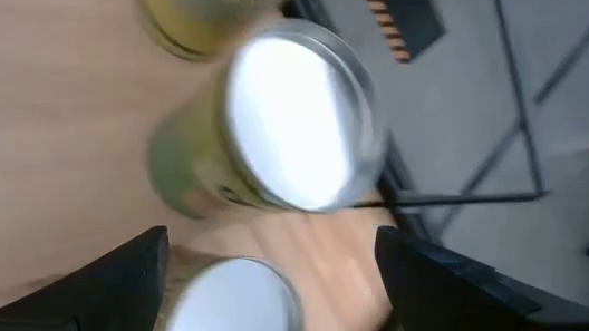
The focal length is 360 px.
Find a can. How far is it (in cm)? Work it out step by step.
Location: (270, 145)
Edge pixels: (261, 31), (269, 208)
Size in the image = √((269 − 261)² + (208 − 31)²) = 177 px
Real size ≈ 6.3 cm
Depth = focal length × real size ÷ size in the image = 360 × 6.3 ÷ 177 = 12.8 cm
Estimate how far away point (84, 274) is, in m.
0.072
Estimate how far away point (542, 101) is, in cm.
254.4
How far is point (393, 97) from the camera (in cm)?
171.3
